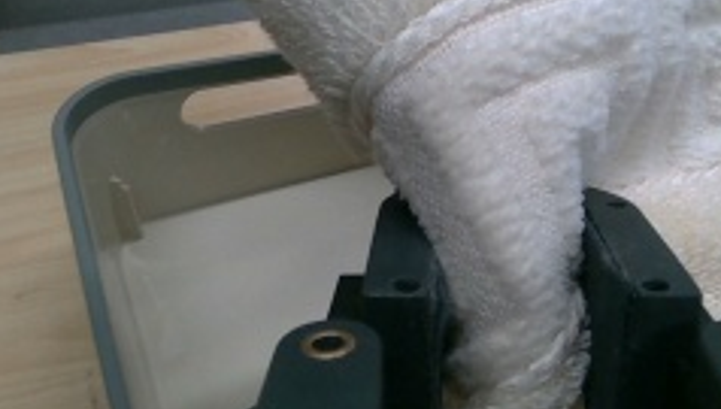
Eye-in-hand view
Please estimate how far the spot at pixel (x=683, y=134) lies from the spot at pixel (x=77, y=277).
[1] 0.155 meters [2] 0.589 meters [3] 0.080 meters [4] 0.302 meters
4
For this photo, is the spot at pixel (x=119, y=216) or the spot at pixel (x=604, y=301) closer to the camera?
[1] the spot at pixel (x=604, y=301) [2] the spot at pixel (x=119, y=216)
1
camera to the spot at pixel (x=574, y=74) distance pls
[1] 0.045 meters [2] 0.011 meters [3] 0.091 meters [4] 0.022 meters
3
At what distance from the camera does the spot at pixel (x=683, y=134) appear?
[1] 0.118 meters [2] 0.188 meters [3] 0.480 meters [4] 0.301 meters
1
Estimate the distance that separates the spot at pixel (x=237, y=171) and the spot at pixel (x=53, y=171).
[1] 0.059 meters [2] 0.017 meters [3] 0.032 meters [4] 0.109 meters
4
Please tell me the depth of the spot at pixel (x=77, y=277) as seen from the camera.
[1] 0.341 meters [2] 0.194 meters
1
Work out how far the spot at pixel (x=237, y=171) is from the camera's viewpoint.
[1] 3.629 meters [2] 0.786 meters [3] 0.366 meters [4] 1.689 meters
3
